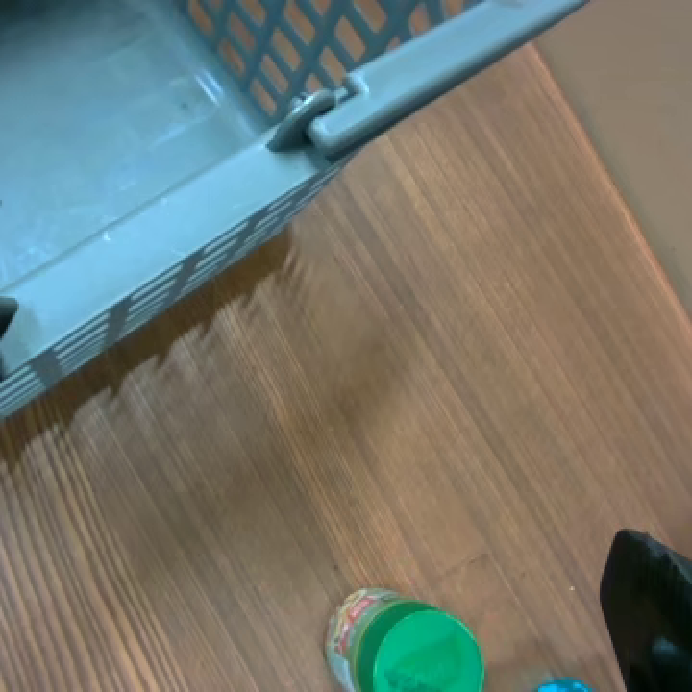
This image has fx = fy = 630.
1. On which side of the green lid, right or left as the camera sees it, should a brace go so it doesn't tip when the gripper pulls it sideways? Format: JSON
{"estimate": "left"}
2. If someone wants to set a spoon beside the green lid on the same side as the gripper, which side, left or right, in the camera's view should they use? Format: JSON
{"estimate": "left"}
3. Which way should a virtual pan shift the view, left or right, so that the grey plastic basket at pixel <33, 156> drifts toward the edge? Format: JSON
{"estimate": "right"}
